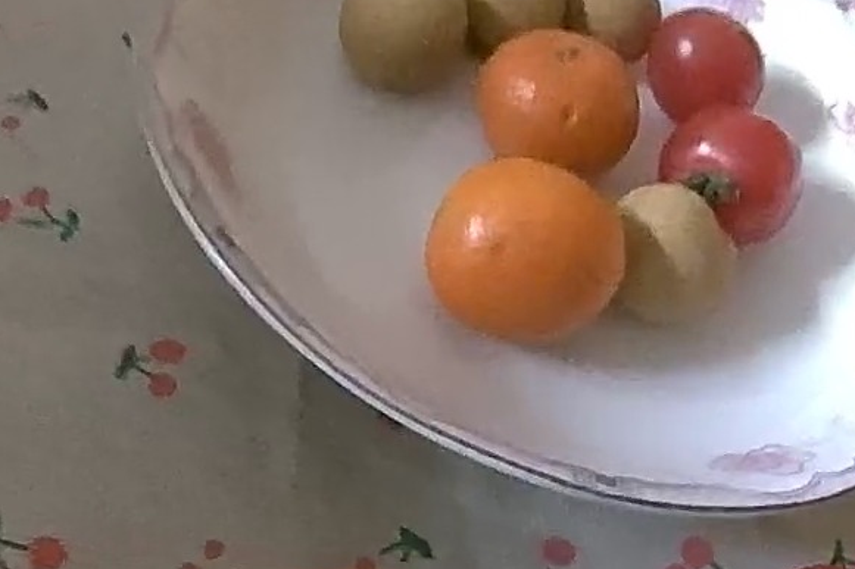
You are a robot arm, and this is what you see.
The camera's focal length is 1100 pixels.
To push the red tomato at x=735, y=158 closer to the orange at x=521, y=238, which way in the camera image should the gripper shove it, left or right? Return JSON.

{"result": "left"}

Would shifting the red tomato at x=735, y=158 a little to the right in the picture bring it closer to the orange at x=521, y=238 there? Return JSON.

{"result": "no"}

